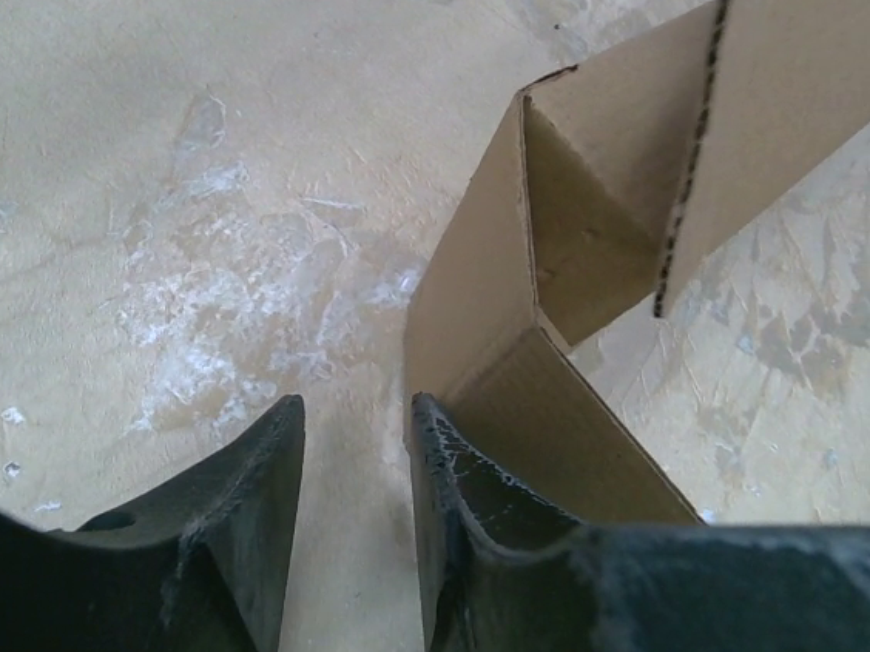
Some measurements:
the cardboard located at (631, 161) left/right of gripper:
Right.
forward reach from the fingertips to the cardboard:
0.025 m.
